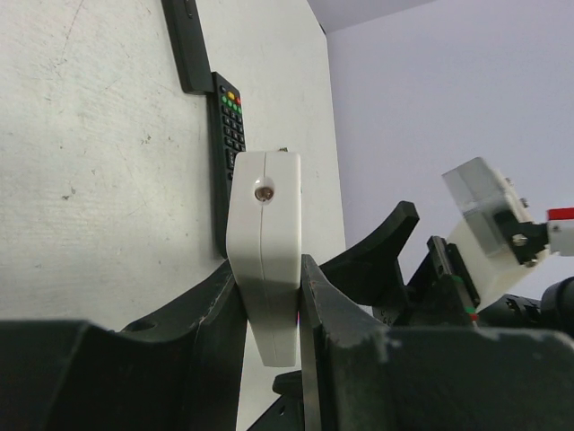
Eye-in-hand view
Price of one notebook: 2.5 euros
> How far does the camera sit from the point at column 221, row 171 (cm)? Number only.
32.5
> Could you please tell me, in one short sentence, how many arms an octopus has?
An octopus has eight arms.
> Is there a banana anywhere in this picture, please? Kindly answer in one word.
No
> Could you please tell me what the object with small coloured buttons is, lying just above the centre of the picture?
A black remote control
> Are the camera and the point at column 131, row 197 separated by more than 33 centimeters? Answer yes or no.
no
> depth of the point at column 219, row 382
Report lengths in cm. Number only.
8.4
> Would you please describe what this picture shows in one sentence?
A dark gripper holds a long white object above a scuffed, pale surface where a black remote control lies, with part of another robotic device visible on the right.
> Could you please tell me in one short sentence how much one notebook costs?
One notebook costs 2.5 euros.
> Camera-to-point at column 265, row 174 range (cm)? Number only.
10.1
